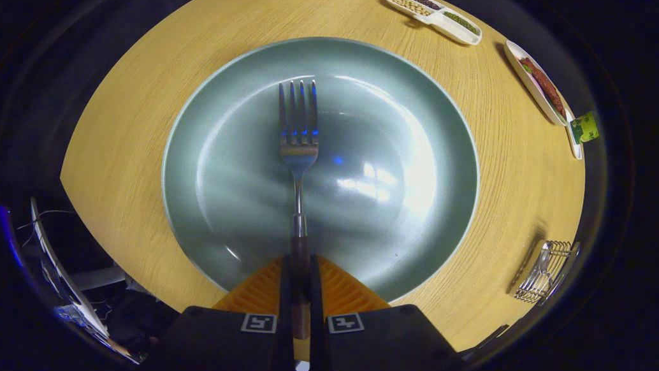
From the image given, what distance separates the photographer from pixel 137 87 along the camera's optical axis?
152 millimetres

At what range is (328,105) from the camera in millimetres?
150

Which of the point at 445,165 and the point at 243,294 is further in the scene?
the point at 445,165

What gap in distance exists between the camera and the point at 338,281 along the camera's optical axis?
108 millimetres

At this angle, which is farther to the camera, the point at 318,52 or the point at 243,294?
the point at 318,52

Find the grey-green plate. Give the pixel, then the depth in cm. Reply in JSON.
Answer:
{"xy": [221, 133], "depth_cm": 13.9}

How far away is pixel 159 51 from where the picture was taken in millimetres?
160

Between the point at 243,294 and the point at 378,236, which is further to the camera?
the point at 378,236

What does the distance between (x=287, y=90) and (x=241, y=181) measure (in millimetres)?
86

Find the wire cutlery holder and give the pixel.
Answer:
(546, 271)

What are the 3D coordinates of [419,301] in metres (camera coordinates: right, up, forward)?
(0.087, -0.121, 0.150)

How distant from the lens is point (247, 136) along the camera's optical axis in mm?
144

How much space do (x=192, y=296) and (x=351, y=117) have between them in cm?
23.3

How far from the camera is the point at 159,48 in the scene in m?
0.16

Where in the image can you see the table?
(120,152)

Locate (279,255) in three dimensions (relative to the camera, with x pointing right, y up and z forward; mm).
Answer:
(-35, -58, 140)

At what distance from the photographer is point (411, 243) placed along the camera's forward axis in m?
0.14

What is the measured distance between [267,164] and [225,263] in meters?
0.09

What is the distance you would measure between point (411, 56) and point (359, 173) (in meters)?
0.17

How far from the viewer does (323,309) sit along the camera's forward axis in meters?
0.08

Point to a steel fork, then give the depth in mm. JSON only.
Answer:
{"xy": [298, 133], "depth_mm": 139}
